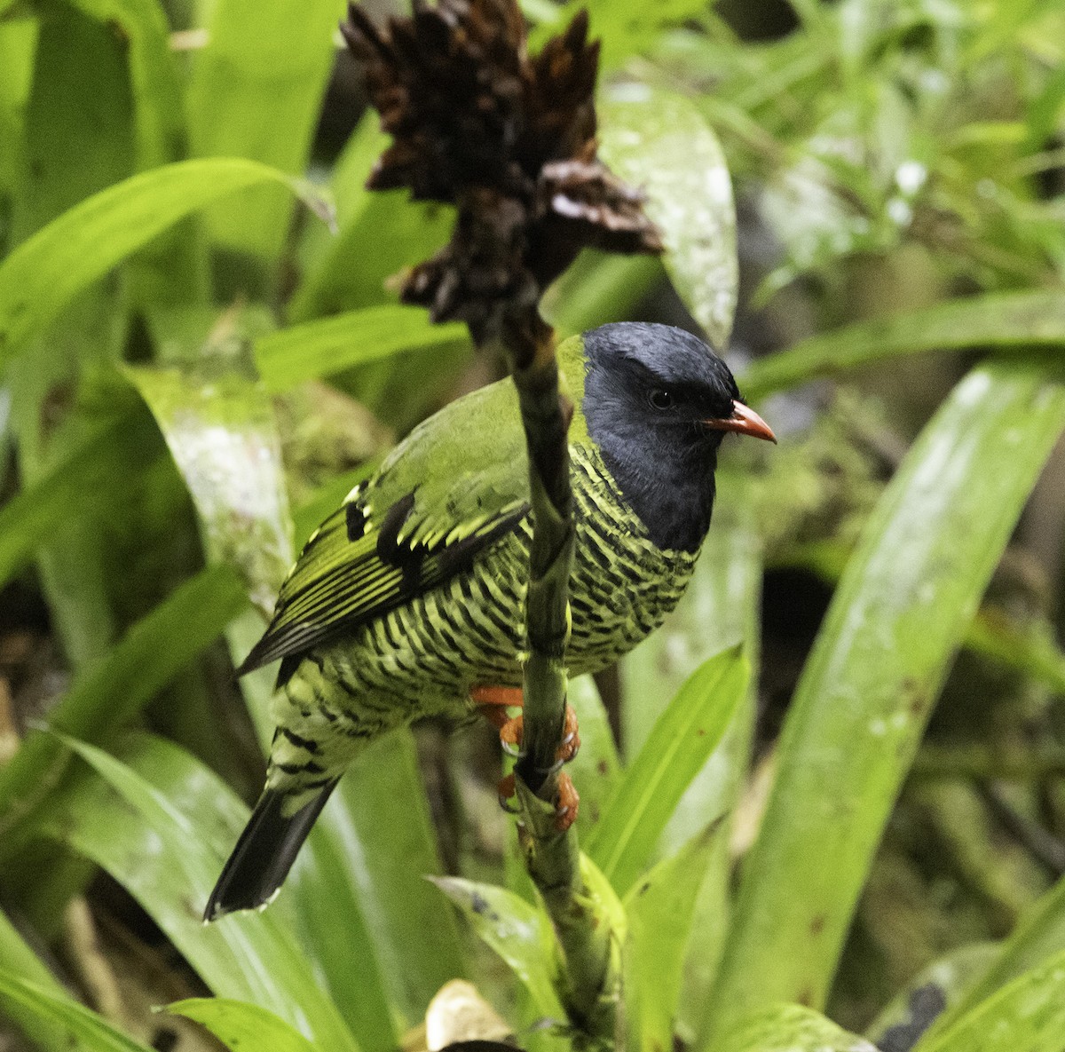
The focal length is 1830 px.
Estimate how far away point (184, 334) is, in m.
0.657
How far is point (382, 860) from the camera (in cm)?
58.6
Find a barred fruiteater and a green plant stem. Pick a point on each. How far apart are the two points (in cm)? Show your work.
Barred fruiteater: at (465, 566), depth ≈ 49.0 cm
Green plant stem: at (550, 683), depth ≈ 38.4 cm
Difference in the image plane ≈ 3.1 cm
Depth difference = 49.0 − 38.4 = 10.6 cm
Straight-line distance = √(difference in the image plane² + depth difference²) = √(3.1² + 10.6²) = 11.0 cm
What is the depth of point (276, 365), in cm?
59.5
